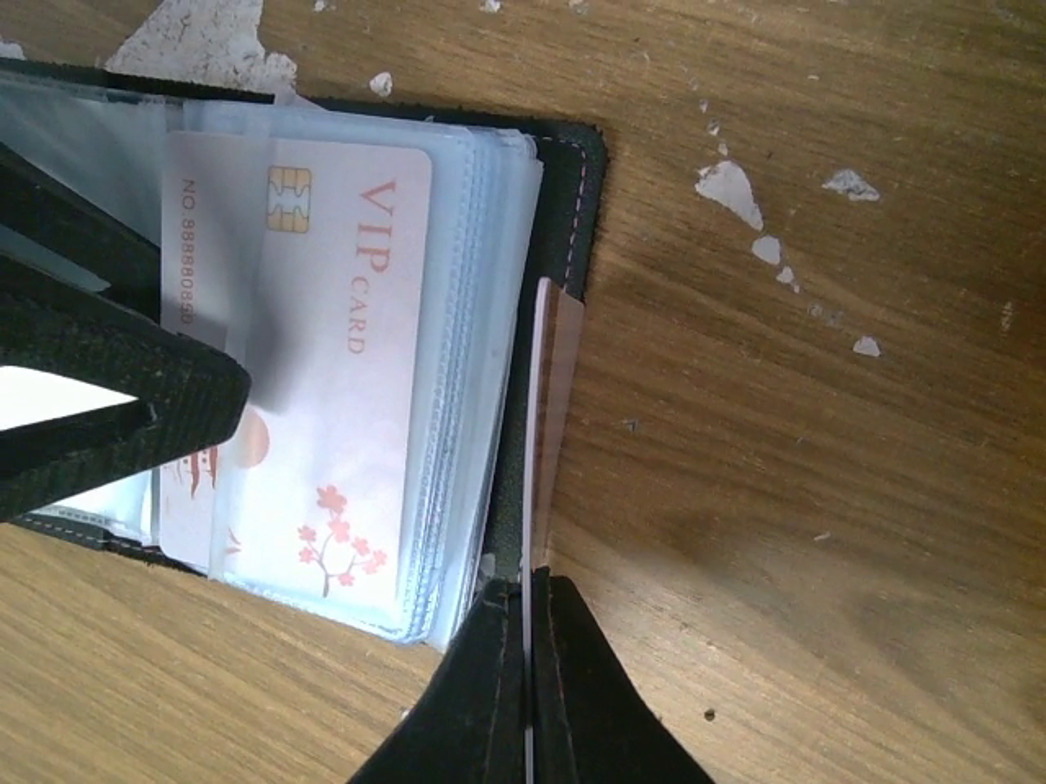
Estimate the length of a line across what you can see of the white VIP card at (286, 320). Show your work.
Real size: about 8.6 cm
Edges: (266, 587), (300, 140)
Apparent size = sqrt((300 - 266)^2 + (587 - 140)^2) = 448 px
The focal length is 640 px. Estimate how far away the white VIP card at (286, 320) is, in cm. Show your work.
Distance = focal length * real size / apparent size = 640 * 8.6 / 448 = 12.3 cm
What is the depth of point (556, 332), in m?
0.110
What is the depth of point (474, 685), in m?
0.062
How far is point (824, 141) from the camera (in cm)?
10.4
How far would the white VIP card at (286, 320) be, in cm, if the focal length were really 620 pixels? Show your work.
Distance = focal length * real size / apparent size = 620 * 8.6 / 448 = 11.9 cm
